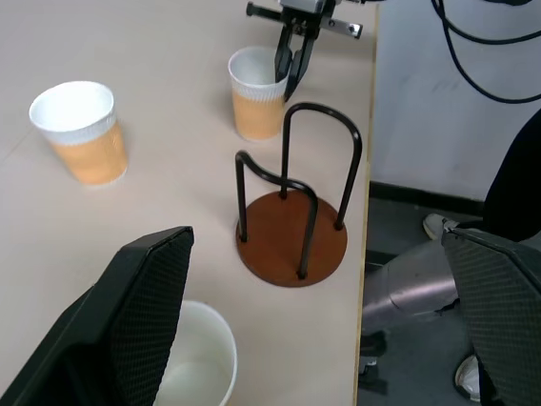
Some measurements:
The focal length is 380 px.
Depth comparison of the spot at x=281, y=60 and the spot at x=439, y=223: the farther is the spot at x=439, y=223.
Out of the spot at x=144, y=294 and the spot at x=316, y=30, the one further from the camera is the spot at x=316, y=30.
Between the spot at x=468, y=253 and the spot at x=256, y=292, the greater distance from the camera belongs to the spot at x=256, y=292.
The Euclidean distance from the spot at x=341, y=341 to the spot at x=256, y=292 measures 3 inches.
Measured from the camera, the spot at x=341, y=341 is 12 inches away.
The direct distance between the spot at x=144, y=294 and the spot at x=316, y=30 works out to 15 inches.
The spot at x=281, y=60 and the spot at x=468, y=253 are 14 inches apart.
